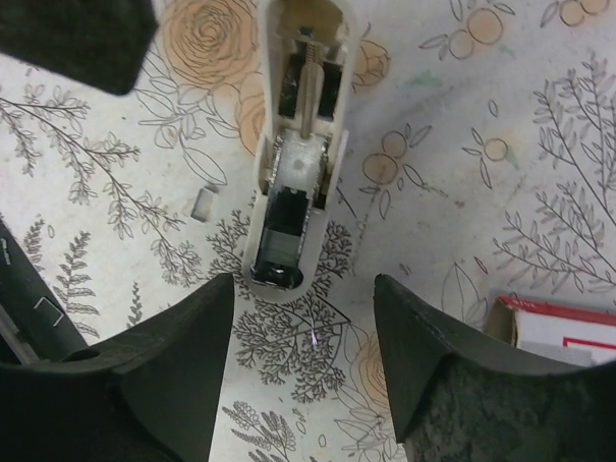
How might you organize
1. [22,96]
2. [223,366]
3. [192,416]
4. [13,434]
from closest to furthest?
[13,434] → [192,416] → [223,366] → [22,96]

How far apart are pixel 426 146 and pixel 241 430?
0.136m

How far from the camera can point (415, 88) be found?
0.144m

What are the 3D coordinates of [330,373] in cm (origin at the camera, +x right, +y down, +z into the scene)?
(0.9, 5.7, 15.8)

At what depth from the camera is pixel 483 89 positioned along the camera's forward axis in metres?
0.143

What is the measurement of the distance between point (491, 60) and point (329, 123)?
0.068 metres

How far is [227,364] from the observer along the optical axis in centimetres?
16.1

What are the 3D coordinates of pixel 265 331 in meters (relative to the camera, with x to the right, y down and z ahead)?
(-0.017, 0.040, 0.158)

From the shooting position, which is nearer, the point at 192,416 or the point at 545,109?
the point at 192,416

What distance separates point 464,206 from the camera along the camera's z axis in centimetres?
14.8

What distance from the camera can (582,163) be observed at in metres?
0.143

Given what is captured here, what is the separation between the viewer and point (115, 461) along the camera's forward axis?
0.064 metres

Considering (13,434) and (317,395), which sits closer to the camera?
(13,434)

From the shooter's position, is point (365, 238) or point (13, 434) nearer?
point (13, 434)

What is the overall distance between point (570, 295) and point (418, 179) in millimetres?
72

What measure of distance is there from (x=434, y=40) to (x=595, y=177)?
0.250 feet

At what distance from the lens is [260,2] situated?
0.145 meters

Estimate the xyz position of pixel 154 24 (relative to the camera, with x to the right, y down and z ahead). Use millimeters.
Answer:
(-17, -23, 43)

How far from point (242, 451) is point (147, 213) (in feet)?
0.348

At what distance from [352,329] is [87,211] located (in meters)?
0.116

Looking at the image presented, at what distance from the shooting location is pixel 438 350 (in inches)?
3.11

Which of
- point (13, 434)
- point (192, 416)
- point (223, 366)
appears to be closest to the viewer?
point (13, 434)

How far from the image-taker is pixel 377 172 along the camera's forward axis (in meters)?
0.149
